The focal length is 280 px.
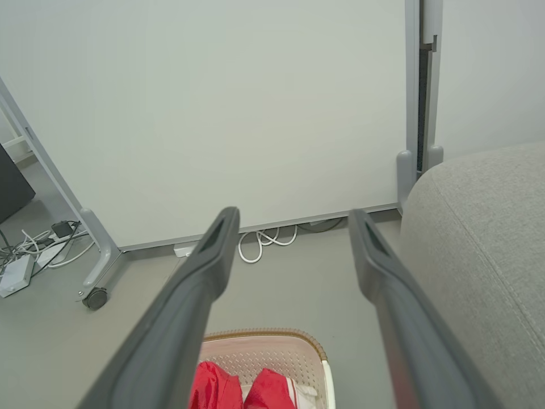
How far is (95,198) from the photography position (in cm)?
87.2

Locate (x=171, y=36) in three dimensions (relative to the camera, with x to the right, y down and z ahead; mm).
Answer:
(-220, -367, 614)

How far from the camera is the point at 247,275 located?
2.680 feet

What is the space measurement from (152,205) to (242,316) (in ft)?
1.407

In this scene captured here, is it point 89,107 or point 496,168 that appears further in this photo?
point 89,107

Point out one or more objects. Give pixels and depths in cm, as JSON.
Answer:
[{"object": "power strip", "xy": [17, 273], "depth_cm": 108.3}, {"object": "clothing", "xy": [268, 392], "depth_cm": 44.2}]

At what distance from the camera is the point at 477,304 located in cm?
25.2

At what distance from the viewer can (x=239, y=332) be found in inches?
18.54

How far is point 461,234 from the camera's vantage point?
304 mm

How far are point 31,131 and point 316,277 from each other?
0.855 metres

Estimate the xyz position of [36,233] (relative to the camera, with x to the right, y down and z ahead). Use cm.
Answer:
(-119.1, 14.5, 145.7)

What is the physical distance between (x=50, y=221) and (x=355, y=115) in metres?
1.674

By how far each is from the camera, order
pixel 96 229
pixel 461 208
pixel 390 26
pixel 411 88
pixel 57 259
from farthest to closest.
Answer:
pixel 57 259
pixel 96 229
pixel 411 88
pixel 390 26
pixel 461 208

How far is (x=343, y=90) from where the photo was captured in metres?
0.640

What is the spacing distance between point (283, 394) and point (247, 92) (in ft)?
2.024

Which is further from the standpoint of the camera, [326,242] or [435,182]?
[326,242]

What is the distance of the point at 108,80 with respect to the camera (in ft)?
2.223

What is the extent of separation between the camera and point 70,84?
68.8 cm
